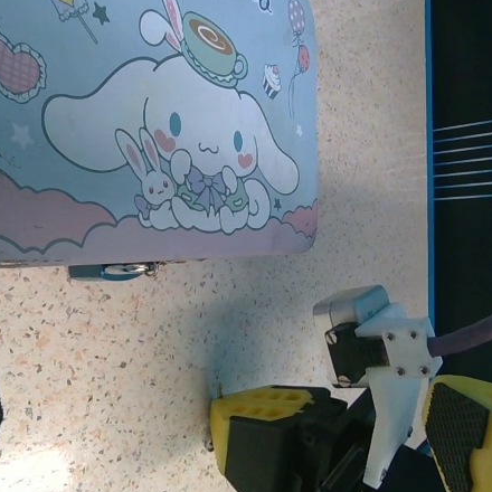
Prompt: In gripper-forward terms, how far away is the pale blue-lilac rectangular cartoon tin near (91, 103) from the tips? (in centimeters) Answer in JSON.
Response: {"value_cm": 6.0}

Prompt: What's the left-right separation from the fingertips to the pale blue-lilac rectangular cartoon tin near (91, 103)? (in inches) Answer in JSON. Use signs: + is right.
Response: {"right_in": -1.3}

